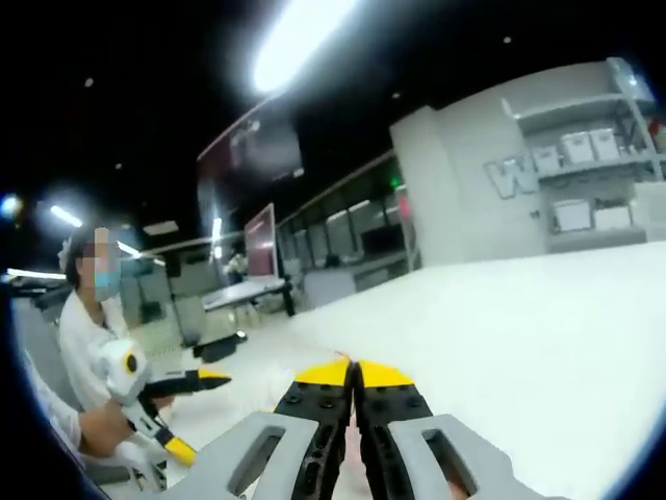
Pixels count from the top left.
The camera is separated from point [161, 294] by 2760mm.
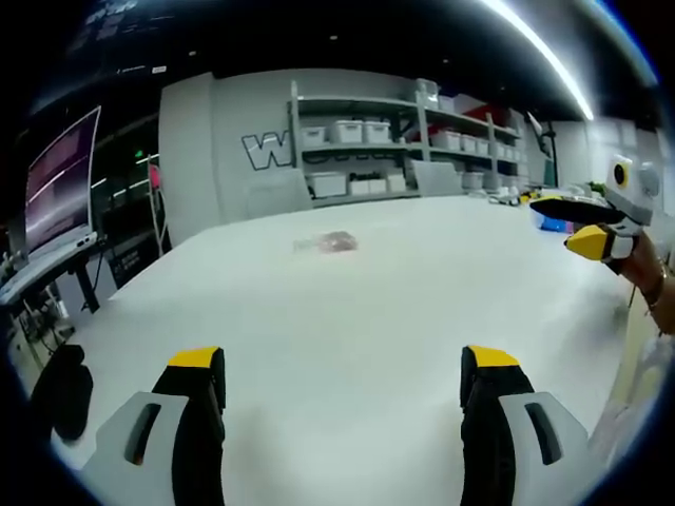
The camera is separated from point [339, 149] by 2145mm.
